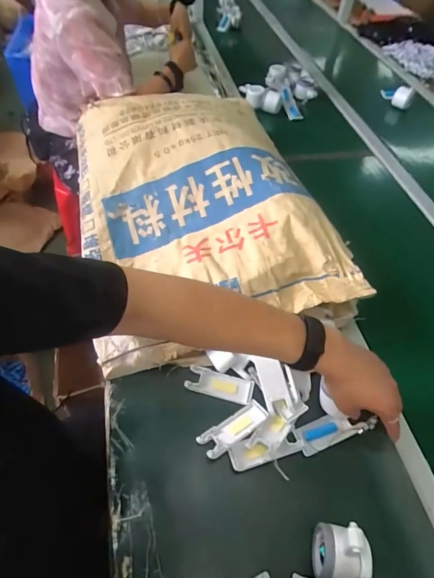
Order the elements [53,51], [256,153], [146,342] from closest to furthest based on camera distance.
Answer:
1. [146,342]
2. [256,153]
3. [53,51]

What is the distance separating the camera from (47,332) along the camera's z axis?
0.339 metres

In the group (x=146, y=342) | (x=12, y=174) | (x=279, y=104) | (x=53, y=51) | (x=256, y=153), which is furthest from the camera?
(x=12, y=174)

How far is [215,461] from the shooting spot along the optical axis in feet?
1.659

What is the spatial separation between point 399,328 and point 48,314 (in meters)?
0.802

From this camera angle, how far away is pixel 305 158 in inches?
39.69

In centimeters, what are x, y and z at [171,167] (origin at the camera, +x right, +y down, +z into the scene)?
(-9.8, -26.4, 76.5)

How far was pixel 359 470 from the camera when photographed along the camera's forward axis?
493mm

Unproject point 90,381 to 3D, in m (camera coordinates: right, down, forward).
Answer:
(-0.271, 0.199, 0.763)

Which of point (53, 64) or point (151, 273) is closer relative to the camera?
point (151, 273)

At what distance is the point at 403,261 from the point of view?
2.977 ft

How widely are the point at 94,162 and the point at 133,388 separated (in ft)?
1.797

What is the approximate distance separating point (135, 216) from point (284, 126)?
75.8 centimetres

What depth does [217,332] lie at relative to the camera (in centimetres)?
38.3

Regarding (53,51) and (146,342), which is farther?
(53,51)

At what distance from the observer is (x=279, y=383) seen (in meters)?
0.585

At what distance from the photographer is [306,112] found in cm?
132.0

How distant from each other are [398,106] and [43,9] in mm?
1191

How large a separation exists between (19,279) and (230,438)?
35.9 centimetres

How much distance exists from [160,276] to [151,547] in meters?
0.338

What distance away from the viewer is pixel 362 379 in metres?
0.417

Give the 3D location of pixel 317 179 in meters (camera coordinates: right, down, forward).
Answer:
(0.285, -0.310, 1.001)

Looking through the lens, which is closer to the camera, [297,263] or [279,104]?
[297,263]
